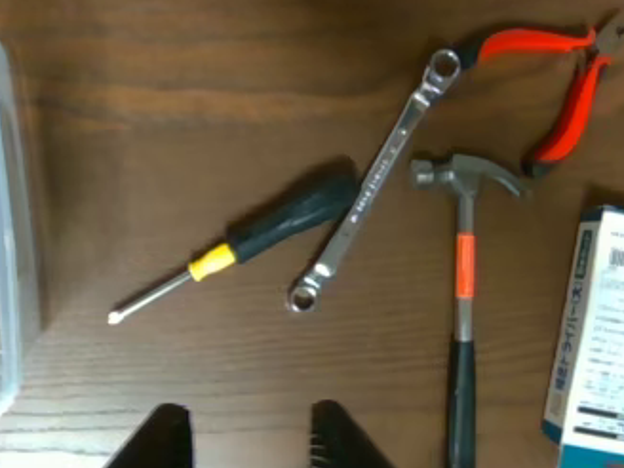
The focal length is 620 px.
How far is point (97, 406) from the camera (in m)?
0.33
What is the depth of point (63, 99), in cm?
32.7
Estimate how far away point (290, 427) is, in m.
0.34
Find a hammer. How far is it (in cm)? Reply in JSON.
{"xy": [463, 170], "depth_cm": 33.9}
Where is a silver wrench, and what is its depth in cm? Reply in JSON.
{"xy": [442, 73], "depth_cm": 34.4}
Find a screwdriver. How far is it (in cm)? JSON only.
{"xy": [318, 198], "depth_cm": 32.5}
